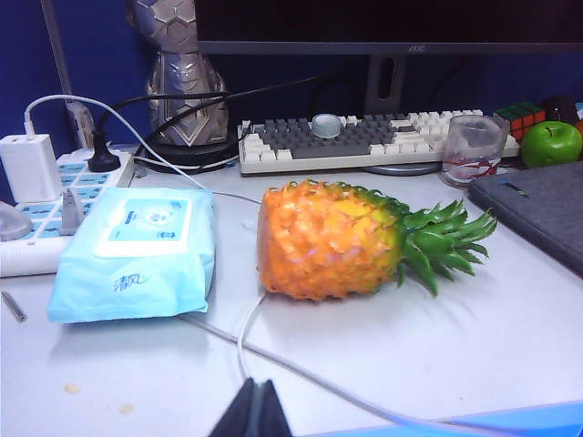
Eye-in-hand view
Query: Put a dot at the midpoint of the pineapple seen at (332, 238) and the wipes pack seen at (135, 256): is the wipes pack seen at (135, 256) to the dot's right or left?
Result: left
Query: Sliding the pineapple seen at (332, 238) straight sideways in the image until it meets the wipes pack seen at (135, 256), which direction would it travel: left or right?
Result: left
